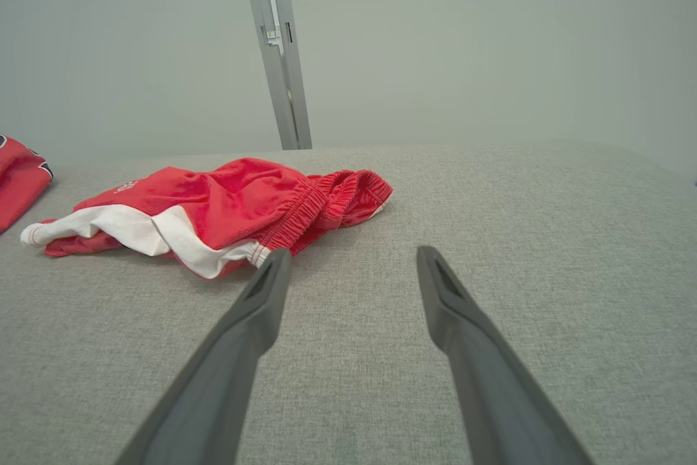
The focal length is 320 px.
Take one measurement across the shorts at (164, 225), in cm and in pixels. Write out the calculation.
True span ≈ 32.1 cm
Edges: (25, 243), (388, 198)
Span in the image = √((388 − 25)² + (243 − 198)²) = 366 px
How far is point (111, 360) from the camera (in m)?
0.194
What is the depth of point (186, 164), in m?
0.434
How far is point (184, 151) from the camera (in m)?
0.785
